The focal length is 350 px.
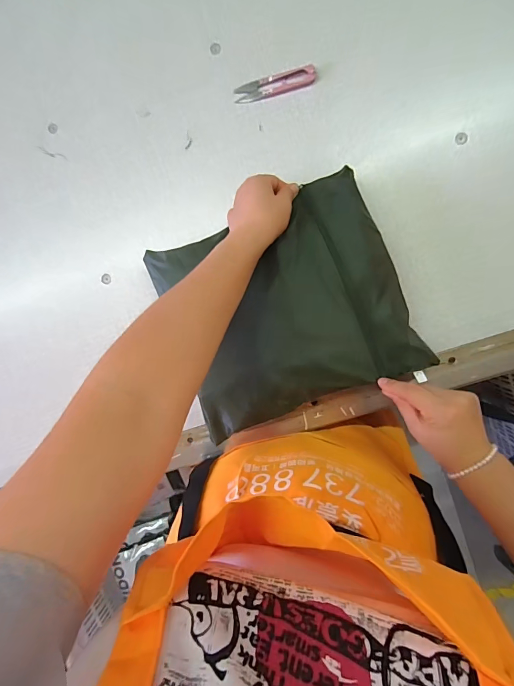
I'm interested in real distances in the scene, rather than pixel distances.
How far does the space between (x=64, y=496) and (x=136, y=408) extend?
6.9 centimetres

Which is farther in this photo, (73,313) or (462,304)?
(73,313)

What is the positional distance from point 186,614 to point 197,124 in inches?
20.26

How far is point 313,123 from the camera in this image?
0.443m

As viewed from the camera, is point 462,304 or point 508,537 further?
point 462,304

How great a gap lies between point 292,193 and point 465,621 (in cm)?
40.6

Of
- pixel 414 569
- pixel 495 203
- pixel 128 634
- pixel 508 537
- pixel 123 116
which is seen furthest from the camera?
pixel 123 116

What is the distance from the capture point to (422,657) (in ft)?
0.540

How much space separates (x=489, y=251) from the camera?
0.430m

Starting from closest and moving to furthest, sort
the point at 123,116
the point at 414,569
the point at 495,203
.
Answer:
the point at 414,569, the point at 495,203, the point at 123,116

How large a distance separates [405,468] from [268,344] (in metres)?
0.255

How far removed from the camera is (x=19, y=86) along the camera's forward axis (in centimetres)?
48.2

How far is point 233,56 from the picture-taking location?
17.75 inches

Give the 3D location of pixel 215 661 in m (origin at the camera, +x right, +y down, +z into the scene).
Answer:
(-0.018, 0.136, 0.151)

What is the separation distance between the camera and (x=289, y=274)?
0.399 m

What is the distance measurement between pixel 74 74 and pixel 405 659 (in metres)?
0.676

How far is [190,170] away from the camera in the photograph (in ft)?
1.532

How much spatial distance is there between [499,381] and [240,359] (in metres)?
0.939

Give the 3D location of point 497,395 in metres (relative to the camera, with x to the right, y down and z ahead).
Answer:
(0.698, 0.153, 1.023)

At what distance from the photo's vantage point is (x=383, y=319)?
0.387 meters

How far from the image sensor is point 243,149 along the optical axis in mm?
458

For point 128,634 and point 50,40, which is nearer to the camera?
point 128,634

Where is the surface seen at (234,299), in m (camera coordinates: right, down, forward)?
(-0.022, -0.042, 0.343)
